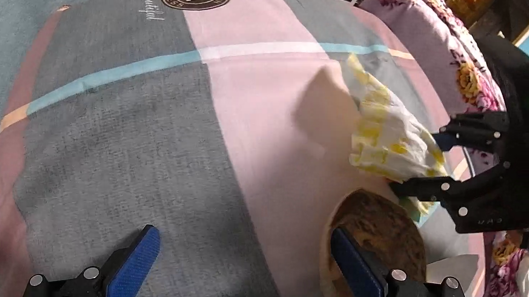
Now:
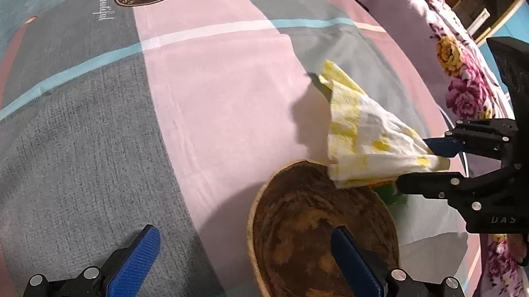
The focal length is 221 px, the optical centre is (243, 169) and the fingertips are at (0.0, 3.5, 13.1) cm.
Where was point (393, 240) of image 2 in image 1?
[422, 260]
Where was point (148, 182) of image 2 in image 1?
[215, 200]
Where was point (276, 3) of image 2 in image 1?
[320, 23]
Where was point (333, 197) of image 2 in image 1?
[376, 220]
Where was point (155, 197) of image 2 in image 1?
[222, 216]
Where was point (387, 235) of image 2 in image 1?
[418, 255]
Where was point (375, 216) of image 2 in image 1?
[408, 238]
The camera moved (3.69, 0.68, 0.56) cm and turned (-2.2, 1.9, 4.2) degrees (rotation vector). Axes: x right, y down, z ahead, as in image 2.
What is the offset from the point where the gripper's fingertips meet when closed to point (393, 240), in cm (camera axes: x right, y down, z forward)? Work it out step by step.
Match in image 1: (422, 260)
Lens distortion: too large to triangulate
Depth by eye ~ 11.3 cm
Right of the camera ~ 9.6 cm
Down from the camera ~ 4.6 cm
Offset = (right, down, depth) - fingertips = (9.6, 4.6, 11.3) - (0.0, 3.5, 13.1) = (9.6, 1.1, -1.8) cm
If I closed now, would that point be between the fingertips? no
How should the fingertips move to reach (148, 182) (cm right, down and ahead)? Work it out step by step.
Match in image 1: (215, 200)
Lens distortion: too large to triangulate
Depth by eye ~ 12.2 cm
Right of the camera ~ -5.6 cm
Down from the camera ~ 0.8 cm
Offset = (right, down, depth) - fingertips = (-5.6, 0.8, 12.2) - (0.0, 3.5, 13.1) = (-5.6, -2.7, -0.9) cm
If I closed now, would that point be between the fingertips? no
